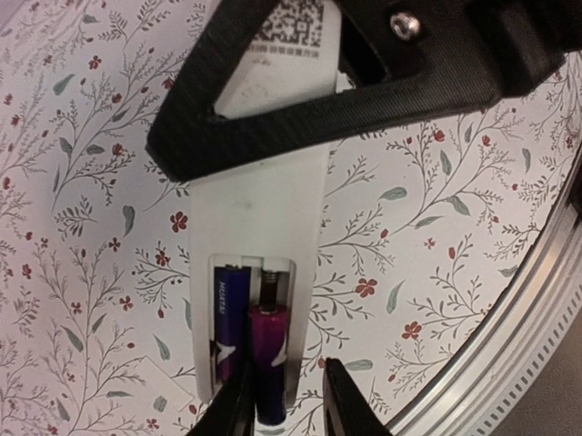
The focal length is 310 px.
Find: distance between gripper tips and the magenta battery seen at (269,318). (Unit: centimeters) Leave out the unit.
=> 2.4
